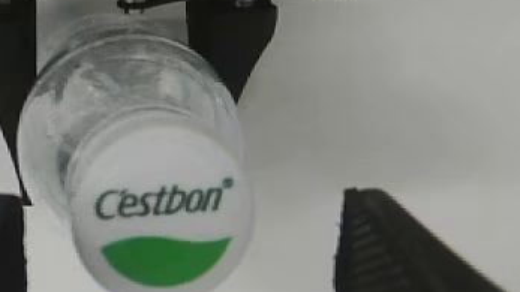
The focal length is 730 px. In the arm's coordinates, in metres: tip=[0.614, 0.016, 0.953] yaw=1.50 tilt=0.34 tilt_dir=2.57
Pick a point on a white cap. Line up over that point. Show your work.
White cap: at (165, 219)
Going straight down, the gripper lands at: (173, 225)
Gap right in the image ≈ -0.001 m
Gap up in the image ≈ 0.002 m
Image right, in the arm's axes = (cos(yaw), sin(yaw)) = (cos(1.50), sin(1.50)) = (0.071, 0.997)
Image up, in the arm's axes = (-sin(yaw), cos(yaw)) = (-0.997, 0.071)
Move = gap right × image right + gap up × image up = -0.001 × (0.071, 0.997) + 0.002 × (-0.997, 0.071) = (-0.002, -0.001) m
New position = tip + move = (0.614, 0.016) + (-0.002, -0.001) = (0.612, 0.015) m
Length of the move = √((-0.002)² + (-0.001)²) = 0.002 m
Already lined up (within 0.02 m)? 0.002 < 0.02, so yes
